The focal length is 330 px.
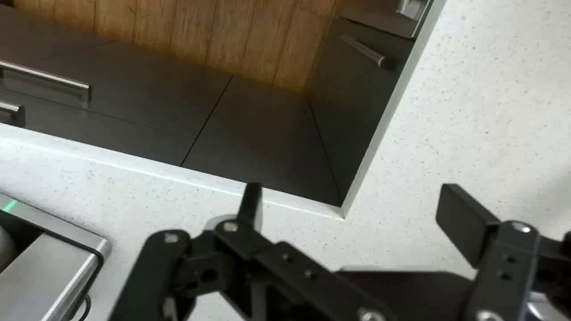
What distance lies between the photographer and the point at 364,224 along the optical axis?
1.647 feet

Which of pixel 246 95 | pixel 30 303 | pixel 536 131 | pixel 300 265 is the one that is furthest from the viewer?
pixel 246 95

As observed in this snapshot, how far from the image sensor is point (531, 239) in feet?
0.367

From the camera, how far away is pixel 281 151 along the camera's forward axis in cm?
68.2

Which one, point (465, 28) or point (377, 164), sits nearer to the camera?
point (465, 28)

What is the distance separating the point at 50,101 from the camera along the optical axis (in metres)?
0.589

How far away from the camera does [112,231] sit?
0.502 meters

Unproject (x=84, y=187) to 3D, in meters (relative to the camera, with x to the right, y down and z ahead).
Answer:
(-0.290, 0.037, 0.469)

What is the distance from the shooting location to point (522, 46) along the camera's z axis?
395 mm

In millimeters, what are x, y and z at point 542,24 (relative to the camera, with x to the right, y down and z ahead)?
(298, -161, 384)

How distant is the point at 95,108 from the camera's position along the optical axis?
61.8cm

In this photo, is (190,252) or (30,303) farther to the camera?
(30,303)

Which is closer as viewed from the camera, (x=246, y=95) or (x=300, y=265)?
(x=300, y=265)

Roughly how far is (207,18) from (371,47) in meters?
0.766

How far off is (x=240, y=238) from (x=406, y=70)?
37.8 cm

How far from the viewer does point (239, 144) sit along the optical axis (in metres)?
0.655

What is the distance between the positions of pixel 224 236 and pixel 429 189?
0.435 meters

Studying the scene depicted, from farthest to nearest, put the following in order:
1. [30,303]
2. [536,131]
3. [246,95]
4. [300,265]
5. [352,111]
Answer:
[246,95]
[352,111]
[536,131]
[30,303]
[300,265]

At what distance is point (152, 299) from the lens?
3.28 inches

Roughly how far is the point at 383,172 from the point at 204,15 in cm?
95.5

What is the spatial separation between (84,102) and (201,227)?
358mm

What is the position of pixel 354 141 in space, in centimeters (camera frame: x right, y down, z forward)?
(11.3, -3.5, 55.0)

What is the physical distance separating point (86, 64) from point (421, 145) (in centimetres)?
81.8
